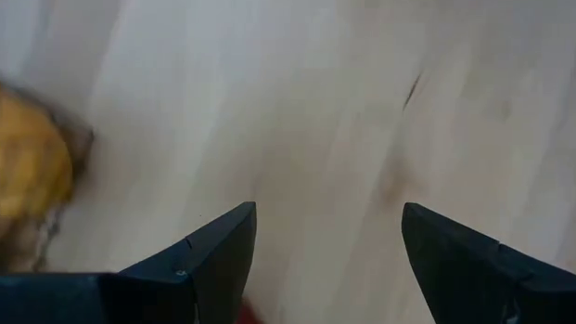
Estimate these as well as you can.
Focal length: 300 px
What's the z-distance of point (337, 41) from the camera, in centimetres? ~24.2 centimeters
How far away from the viewer does point (198, 148) sit, in centimetres? ~23.4 centimeters
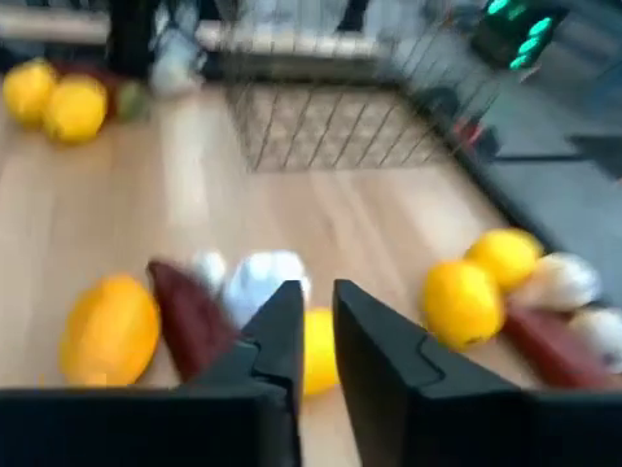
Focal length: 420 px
What's the z-distance of point (600, 26) from the camera, in centimetres? ~303.3 centimeters
How far away from the viewer does point (112, 74) sit, in centimetres? ~43.6 centimeters
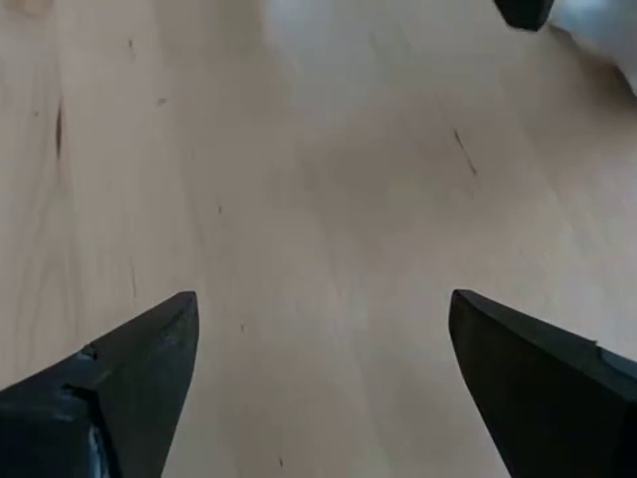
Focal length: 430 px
What's the z-distance of point (555, 307) from the camera, in centimetres? ~16.2 centimeters
How far away from the viewer does point (12, 125) sit, in centimetres? ~17.9 centimeters
